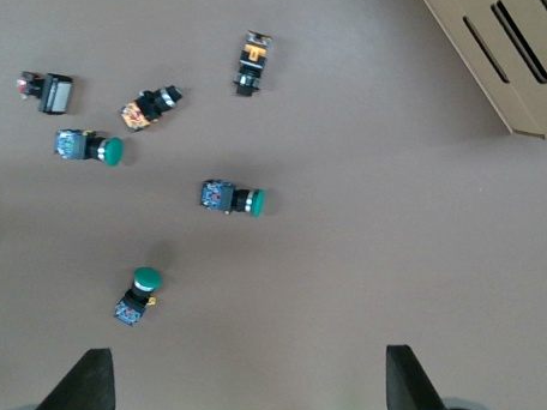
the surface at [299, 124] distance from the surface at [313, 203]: 11 centimeters.
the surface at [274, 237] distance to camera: 64 centimeters.
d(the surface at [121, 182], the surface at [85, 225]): 8 centimeters.
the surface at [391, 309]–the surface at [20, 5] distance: 64 centimeters.
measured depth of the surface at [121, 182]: 63 centimeters.
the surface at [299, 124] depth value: 60 centimeters.
